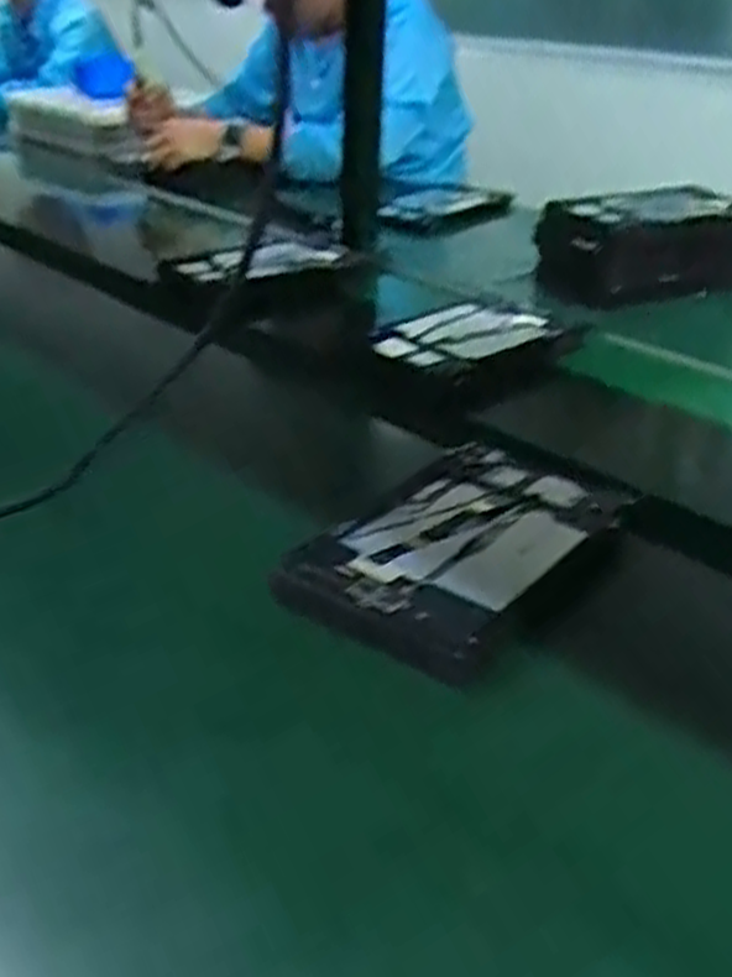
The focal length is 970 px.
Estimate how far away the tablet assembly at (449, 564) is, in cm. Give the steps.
Edge pixels: (271, 586), (630, 495)
True span ≈ 25.6 cm
Apparent span = √((630 − 271)² + (586 − 495)²) = 370 px
Depth = focal length × true span / apparent span = 970 × 25.6 / 370 = 67.1 cm
